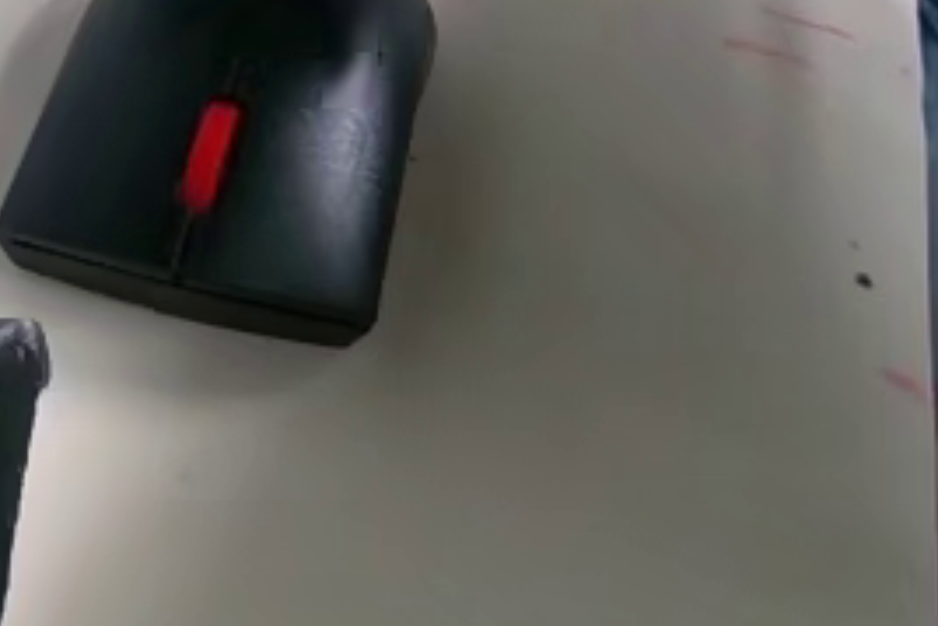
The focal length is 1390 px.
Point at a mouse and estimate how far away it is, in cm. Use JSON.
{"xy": [211, 169], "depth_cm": 20.0}
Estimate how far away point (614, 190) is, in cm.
25.5
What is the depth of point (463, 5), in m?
0.29
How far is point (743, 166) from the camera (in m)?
0.27
